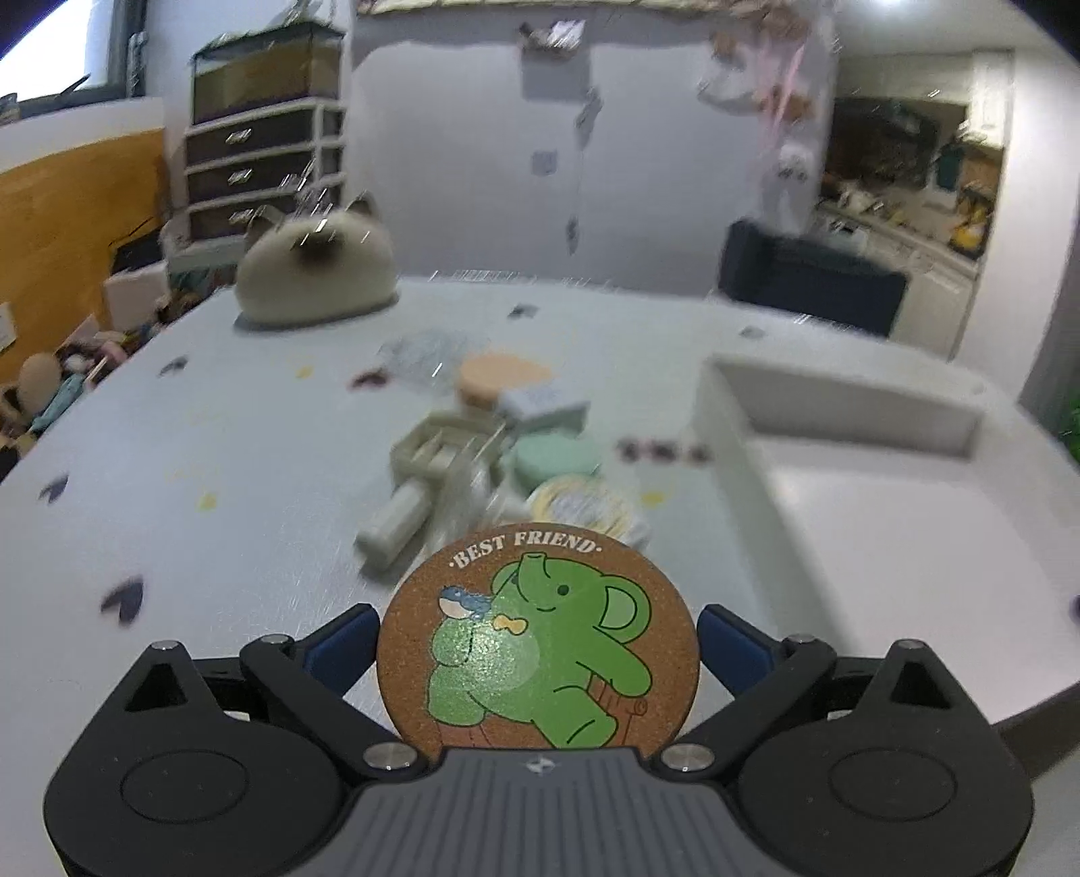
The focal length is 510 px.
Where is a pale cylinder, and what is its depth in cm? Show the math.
Position in the image: (395, 523)
Edges: (379, 510), (412, 539)
Apparent size = √((412 - 379)² + (539 - 510)²) = 44 px
Physical size ≈ 2.0 cm
Depth = focal length · physical size / apparent size = 510 · 2.0 / 44 = 23.2 cm
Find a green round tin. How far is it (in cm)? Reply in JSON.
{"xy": [556, 455], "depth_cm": 27.7}
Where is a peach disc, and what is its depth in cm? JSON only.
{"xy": [503, 375], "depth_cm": 34.2}
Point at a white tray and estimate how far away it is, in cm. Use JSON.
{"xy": [858, 419], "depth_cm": 33.9}
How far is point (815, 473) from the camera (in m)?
0.307
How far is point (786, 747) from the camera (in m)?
0.058
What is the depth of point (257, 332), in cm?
43.0
